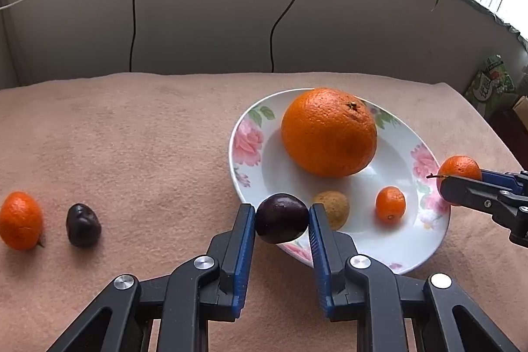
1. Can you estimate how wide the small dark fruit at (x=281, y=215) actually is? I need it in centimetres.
2.3cm
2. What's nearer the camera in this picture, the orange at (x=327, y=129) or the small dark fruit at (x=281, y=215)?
the small dark fruit
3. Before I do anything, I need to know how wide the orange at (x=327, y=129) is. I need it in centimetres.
7.0cm
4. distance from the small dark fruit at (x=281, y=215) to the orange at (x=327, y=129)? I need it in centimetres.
8.3cm
